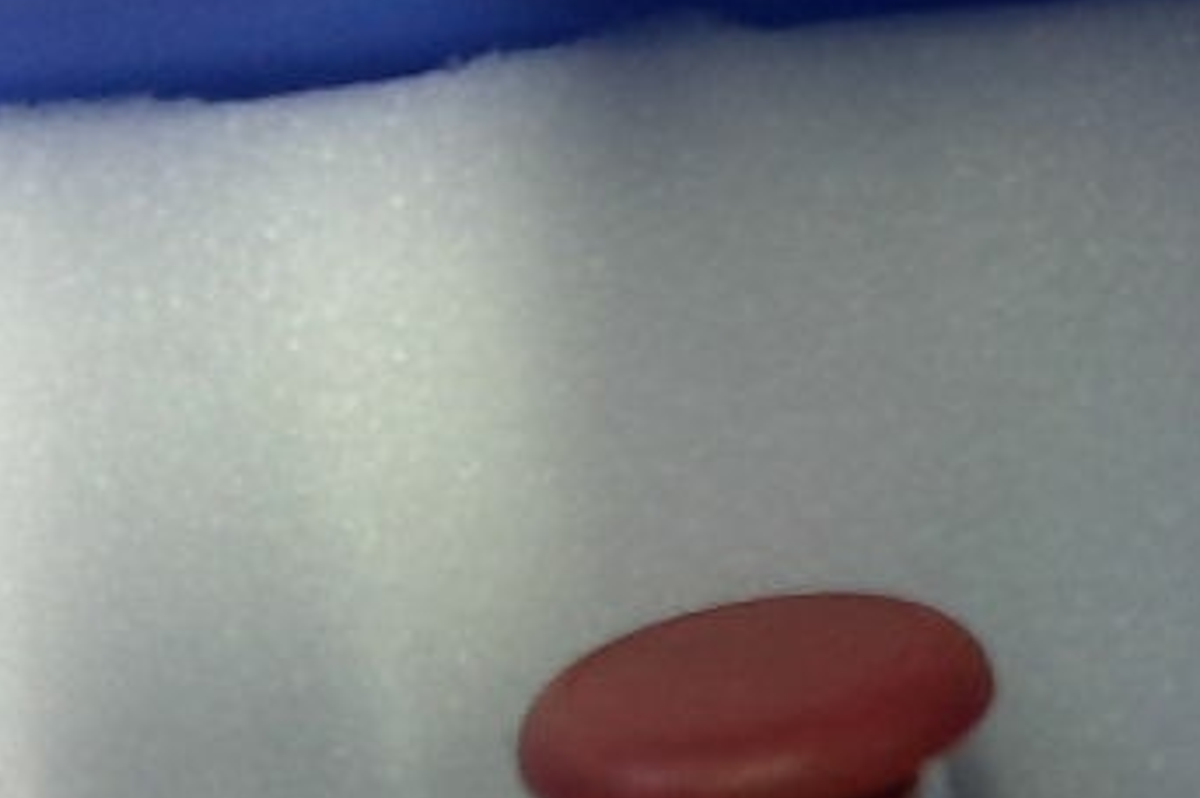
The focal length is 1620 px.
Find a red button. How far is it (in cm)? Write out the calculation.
Position in the image: (736, 733)
Edge pixels: (522, 769), (990, 689)
Size in the image = sqrt((990 - 522)**2 + (769 - 689)**2) = 475 px
True size ~ 3.7 cm
Distance from the camera = focal length * true size / size in the image = 1620 * 3.7 / 475 = 12.6 cm
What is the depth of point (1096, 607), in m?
0.15
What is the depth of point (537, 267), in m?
0.15
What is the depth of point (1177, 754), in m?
0.15
